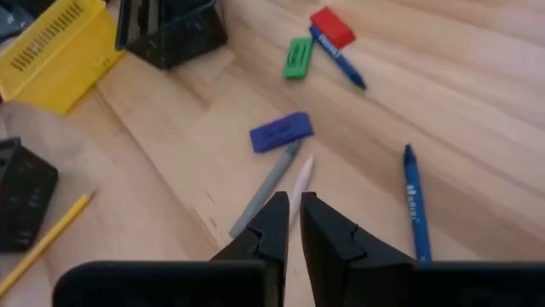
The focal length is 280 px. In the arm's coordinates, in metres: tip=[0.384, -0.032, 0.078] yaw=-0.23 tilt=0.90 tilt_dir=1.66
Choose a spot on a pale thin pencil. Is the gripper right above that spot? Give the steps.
Pale thin pencil: pixel (63, 223)
Going straight down, the gripper lands at: (335, 241)
Offset right in the picture ≈ -0.256 m
Offset up in the picture ≈ 0.031 m
Picture right, in the arm's axes = (cos(yaw), sin(yaw)) = (cos(-0.23), sin(-0.23)) = (0.974, -0.228)
Picture up, in the arm's axes = (-sin(yaw), cos(yaw)) = (0.228, 0.974)
Move = offset right × picture right + offset up × picture up = -0.256 × (0.974, -0.228) + 0.031 × (0.228, 0.974) = (-0.242, 0.089) m
Target = tip + move = (0.384, -0.032) + (-0.242, 0.089) = (0.142, 0.057) m
Distance to move = √((-0.242)² + 0.089²) = 0.258 m
Lined up (within 0.02 m)? 0.258 ≥ 0.02, so no
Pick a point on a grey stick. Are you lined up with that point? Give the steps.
Grey stick: pixel (266, 188)
Going straight down, the gripper lands at: (335, 241)
Offset right in the picture ≈ -0.047 m
Offset up in the picture ≈ 0.041 m
Picture right, in the arm's axes = (cos(yaw), sin(yaw)) = (cos(-0.23), sin(-0.23)) = (0.974, -0.228)
Picture up, in the arm's axes = (-sin(yaw), cos(yaw)) = (0.228, 0.974)
Move = offset right × picture right + offset up × picture up = -0.047 × (0.974, -0.228) + 0.041 × (0.228, 0.974) = (-0.036, 0.051) m
Target = tip + move = (0.384, -0.032) + (-0.036, 0.051) = (0.348, 0.019) m
Distance to move = √((-0.036)² + 0.051²) = 0.062 m
Lined up (within 0.02 m)? 0.062 ≥ 0.02, so no
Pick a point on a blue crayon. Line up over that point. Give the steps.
Blue crayon: pixel (320, 37)
Going straight down, the gripper lands at: (335, 241)
Offset right in the picture ≈ 0.008 m (as if seen from straight overhead; perspective puts the point's pixel left of the landing spot)
Offset up in the picture ≈ 0.177 m
Picture right, in the arm's axes = (cos(yaw), sin(yaw)) = (cos(-0.23), sin(-0.23)) = (0.974, -0.228)
Picture up, in the arm's axes = (-sin(yaw), cos(yaw)) = (0.228, 0.974)
Move = offset right × picture right + offset up × picture up = 0.008 × (0.974, -0.228) + 0.177 × (0.228, 0.974) = (0.048, 0.171) m
Target = tip + move = (0.384, -0.032) + (0.048, 0.171) = (0.432, 0.139) m
Distance to move = √(0.048² + 0.171²) = 0.178 m
Lined up already (within 0.02 m)? 0.178 ≥ 0.02, so no
